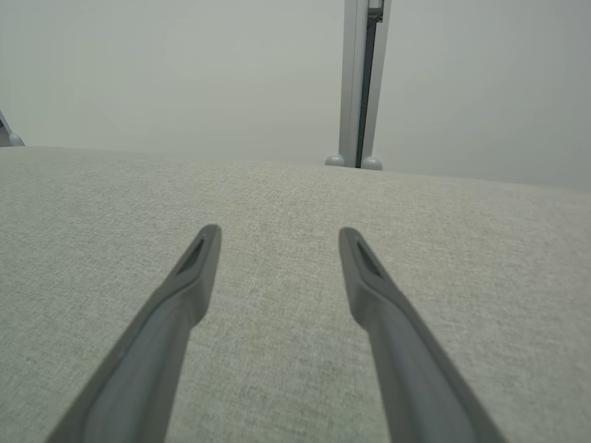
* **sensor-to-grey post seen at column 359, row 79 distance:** 517 mm.
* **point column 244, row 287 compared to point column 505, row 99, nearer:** Point column 244, row 287.
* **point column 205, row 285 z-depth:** 85 mm.
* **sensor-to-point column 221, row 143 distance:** 656 mm.
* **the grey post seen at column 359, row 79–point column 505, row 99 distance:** 228 mm.
